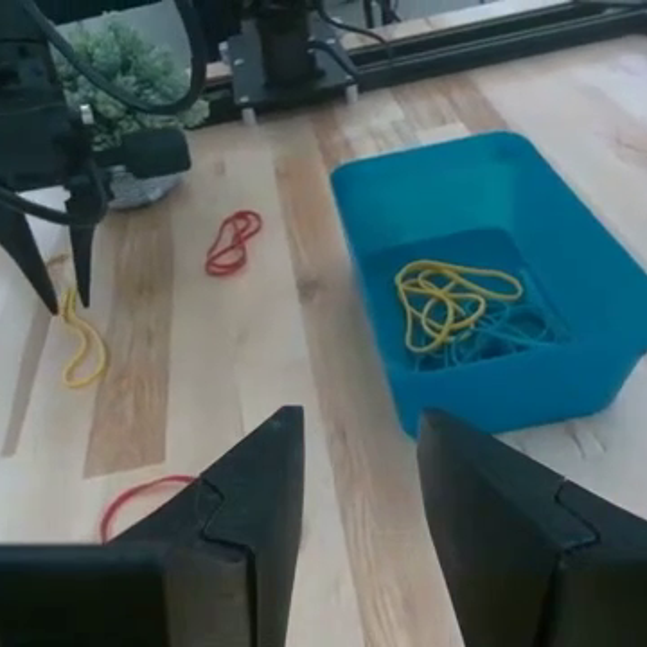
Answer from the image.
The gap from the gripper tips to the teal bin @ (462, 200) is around thirty-two centimetres.
